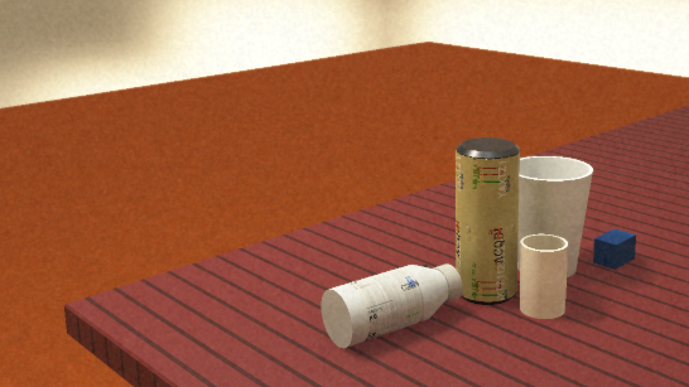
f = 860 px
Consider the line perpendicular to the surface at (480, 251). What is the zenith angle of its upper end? 90 deg
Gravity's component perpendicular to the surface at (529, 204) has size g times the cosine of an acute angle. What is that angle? 83 deg
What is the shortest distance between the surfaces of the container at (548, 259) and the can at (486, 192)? 8 mm
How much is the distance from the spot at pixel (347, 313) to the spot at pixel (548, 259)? 167 mm
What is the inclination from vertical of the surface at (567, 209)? 7 deg
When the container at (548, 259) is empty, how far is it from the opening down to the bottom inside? 52 mm
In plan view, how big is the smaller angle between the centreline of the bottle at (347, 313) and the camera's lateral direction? 32 deg
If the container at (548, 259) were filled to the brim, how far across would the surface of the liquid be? 34 mm
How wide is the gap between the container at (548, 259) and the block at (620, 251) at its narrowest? 93 mm
